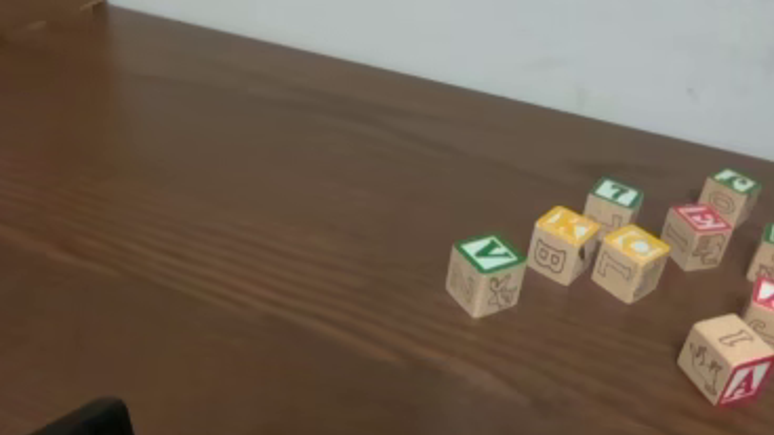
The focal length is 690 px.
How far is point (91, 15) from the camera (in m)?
0.665
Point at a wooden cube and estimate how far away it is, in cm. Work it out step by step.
Location: (728, 358)
Edges: (693, 329), (759, 391)
Size in the image = sqrt((759 - 693)^2 + (391 - 329)^2) = 91 px
Actual size ≈ 4.5 cm
Depth = focal length * actual size / size in the image = 690 * 4.5 / 91 = 34.1 cm
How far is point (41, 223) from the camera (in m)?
0.382
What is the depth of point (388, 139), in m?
0.525
